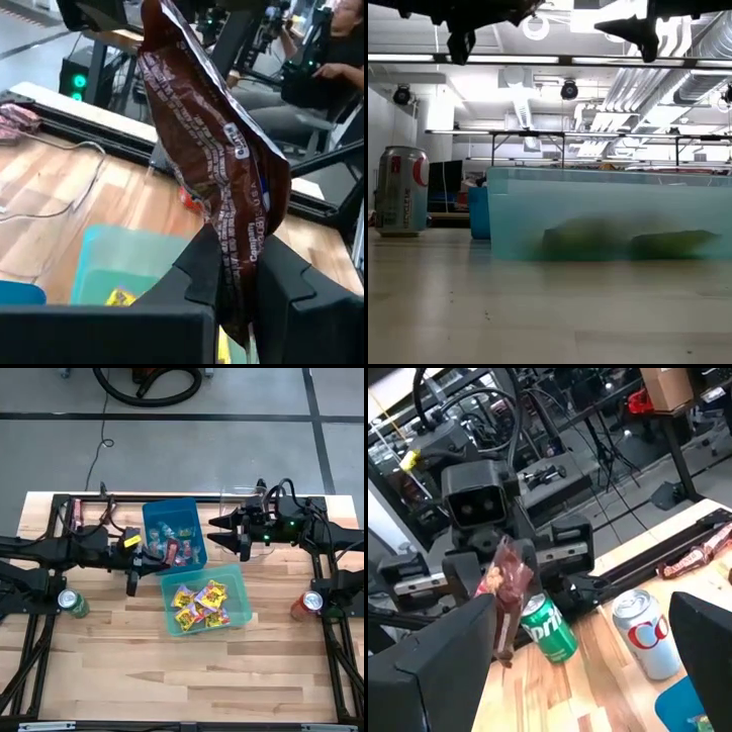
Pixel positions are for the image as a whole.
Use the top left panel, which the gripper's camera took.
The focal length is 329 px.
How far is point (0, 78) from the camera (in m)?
2.60
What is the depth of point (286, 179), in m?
0.09
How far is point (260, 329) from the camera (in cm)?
8.6
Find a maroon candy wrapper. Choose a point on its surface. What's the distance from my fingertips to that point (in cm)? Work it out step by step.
Where the fingertips would meet: pixel (232, 242), depth ≈ 11.0 cm
Maroon candy wrapper: pixel (215, 166), depth ≈ 8.6 cm
Ahead = object depth - fingertip depth = 8.6 - 11.0 = -2.4 cm
Right of the fingertips ≈ -0.7 cm
Down from the fingertips ≈ -2.4 cm
Distance = sqrt(ahead^2 + right^2 + down^2) = sqrt((-2.4)^2 + (-0.7)^2 + (-2.4)^2) = 3.5 cm
